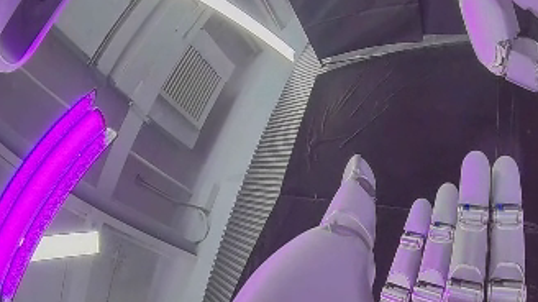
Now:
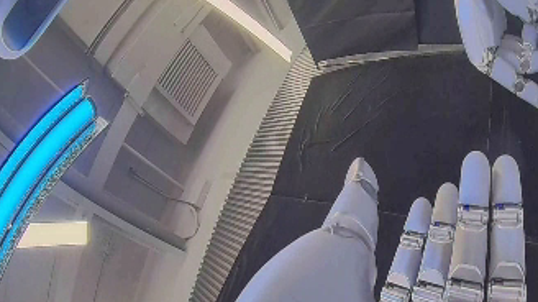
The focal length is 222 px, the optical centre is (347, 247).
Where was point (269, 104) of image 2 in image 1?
[274, 104]
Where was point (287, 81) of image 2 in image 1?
[291, 81]
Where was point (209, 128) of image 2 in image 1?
[215, 132]
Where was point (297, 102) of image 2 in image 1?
[303, 101]
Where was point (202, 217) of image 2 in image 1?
[212, 220]
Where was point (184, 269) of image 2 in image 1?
[195, 273]
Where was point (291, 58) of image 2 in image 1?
[294, 57]
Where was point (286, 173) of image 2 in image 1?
[294, 172]
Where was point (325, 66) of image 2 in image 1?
[329, 63]
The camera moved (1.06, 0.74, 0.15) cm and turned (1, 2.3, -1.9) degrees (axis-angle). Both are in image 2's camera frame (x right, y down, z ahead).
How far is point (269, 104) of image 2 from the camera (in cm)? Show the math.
In image 1: (274, 104)
Lens distortion: too large to triangulate
Estimated depth ≈ 162.7 cm
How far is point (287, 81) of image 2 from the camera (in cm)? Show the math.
In image 1: (291, 81)
Lens distortion: too large to triangulate
Estimated depth ≈ 157.8 cm
